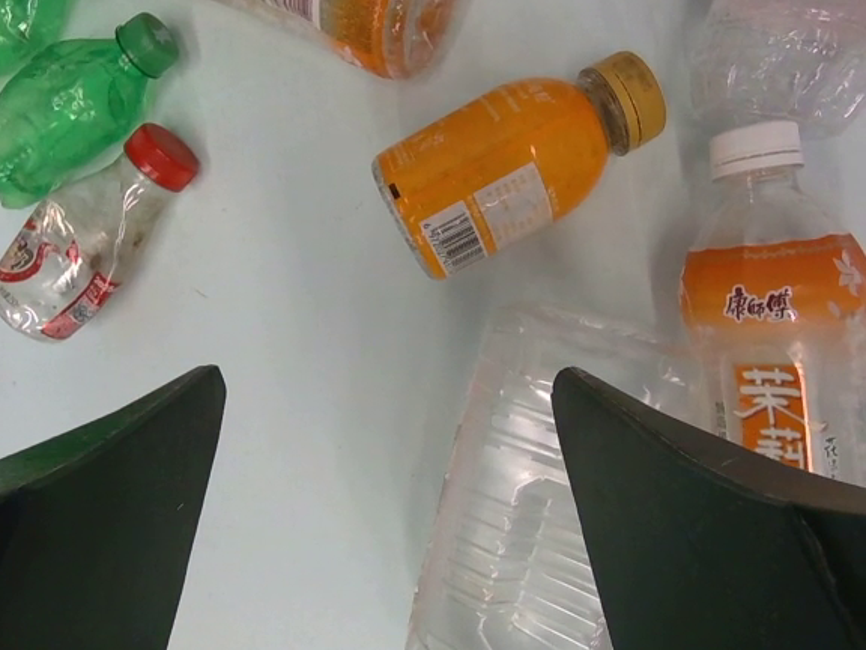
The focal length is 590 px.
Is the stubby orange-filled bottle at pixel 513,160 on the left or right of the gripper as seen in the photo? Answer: right
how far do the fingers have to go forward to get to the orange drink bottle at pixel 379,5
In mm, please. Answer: 173
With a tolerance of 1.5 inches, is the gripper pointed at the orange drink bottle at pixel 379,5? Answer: yep
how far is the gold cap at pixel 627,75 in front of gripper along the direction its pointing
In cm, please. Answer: 14.0
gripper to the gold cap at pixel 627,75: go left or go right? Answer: right
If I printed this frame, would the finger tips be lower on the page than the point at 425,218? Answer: yep
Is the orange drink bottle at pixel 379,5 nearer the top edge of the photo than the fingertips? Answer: yep
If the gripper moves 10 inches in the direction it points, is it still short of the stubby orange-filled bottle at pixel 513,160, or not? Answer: nope
